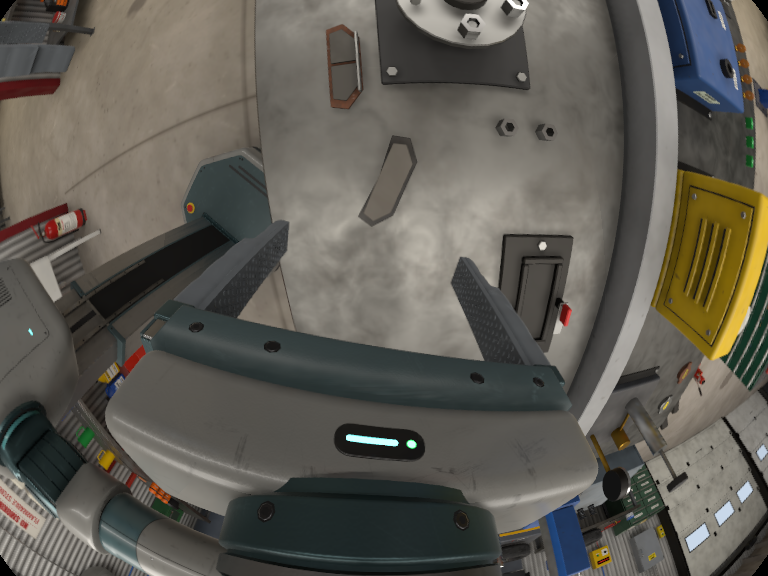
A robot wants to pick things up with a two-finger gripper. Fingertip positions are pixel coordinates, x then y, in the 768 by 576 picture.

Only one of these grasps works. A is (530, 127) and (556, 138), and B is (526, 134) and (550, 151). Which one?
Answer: A

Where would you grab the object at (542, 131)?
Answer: [[540, 117], [546, 147]]

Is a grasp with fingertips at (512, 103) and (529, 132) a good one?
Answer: No

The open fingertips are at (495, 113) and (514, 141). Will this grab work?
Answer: Yes

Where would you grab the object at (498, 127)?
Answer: [[498, 112], [509, 143]]

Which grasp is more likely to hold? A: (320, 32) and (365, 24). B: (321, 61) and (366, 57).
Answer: B

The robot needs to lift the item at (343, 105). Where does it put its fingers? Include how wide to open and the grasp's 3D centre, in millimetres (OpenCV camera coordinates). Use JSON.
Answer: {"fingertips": [[316, 69], [373, 59]], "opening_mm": 76, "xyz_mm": [-51, -291, 283]}

